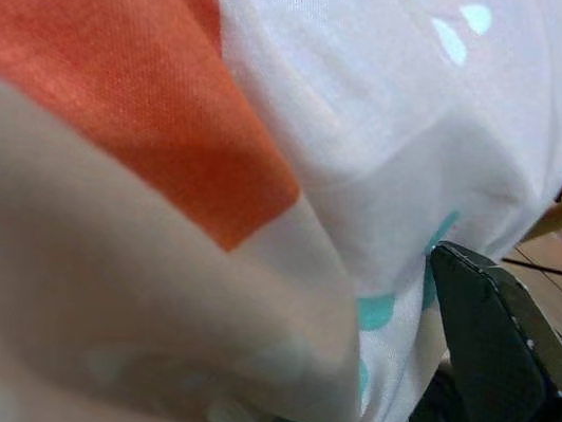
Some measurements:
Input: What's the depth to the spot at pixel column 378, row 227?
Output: About 8.5 centimeters
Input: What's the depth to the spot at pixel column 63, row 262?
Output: About 6.6 centimeters
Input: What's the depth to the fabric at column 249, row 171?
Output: About 6.6 centimeters
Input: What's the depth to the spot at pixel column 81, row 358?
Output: About 6.9 centimeters
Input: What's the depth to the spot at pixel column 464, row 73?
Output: About 9.8 centimeters
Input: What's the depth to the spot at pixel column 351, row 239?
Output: About 8.2 centimeters
